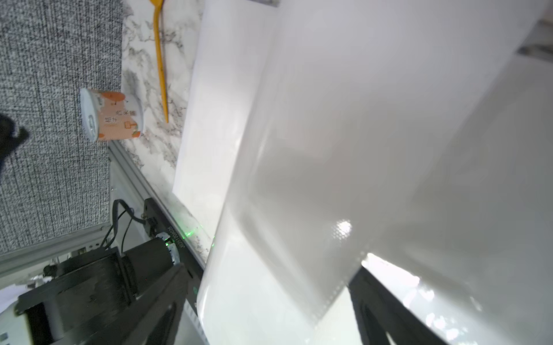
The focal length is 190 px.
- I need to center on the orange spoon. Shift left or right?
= left
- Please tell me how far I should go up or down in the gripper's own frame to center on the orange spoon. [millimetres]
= 104 up
